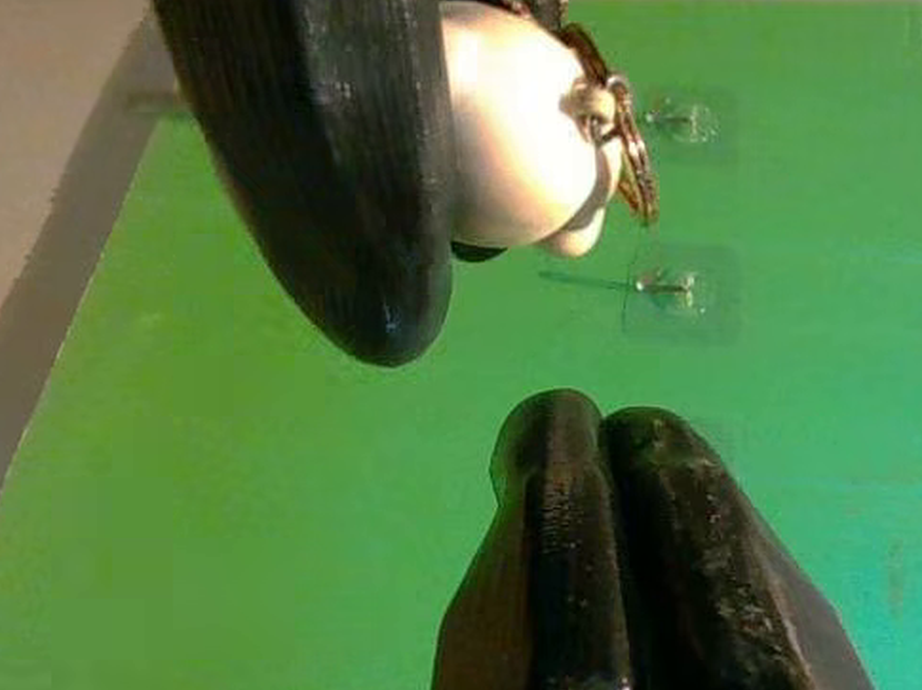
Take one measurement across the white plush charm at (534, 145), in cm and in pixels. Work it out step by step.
True span: about 2.6 cm
Opposite edges: (527, 19), (541, 244)
Apparent span = sqrt((541 - 527)^2 + (244 - 19)^2) = 225 px
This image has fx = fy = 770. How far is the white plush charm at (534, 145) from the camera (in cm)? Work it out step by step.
Distance from the camera = focal length * true span / apparent span = 770 * 2.6 / 225 = 8.9 cm
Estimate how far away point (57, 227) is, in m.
0.441
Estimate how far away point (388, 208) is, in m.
0.074
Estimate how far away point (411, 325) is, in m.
0.087
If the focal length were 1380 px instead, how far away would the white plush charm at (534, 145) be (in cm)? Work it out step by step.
Distance from the camera = focal length * true span / apparent span = 1380 * 2.6 / 225 = 15.9 cm
